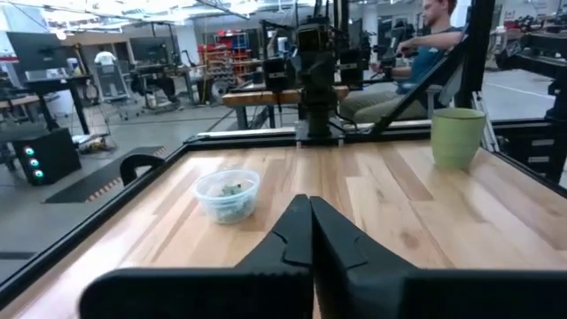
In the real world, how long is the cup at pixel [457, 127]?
12.0 cm.
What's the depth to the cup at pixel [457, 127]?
51.0 cm.
